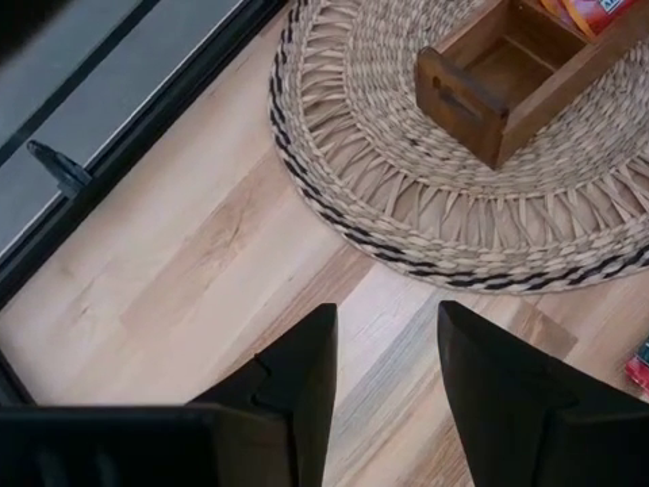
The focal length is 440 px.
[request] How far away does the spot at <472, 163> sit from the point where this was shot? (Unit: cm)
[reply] 30.7 centimetres
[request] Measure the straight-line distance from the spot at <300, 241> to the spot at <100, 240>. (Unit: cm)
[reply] 17.6 centimetres
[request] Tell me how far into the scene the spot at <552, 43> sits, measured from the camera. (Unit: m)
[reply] 0.283 metres
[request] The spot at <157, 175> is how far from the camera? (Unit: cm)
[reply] 38.1 centimetres
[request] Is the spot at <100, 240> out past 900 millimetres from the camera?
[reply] no
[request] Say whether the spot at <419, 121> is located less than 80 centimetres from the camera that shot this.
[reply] yes
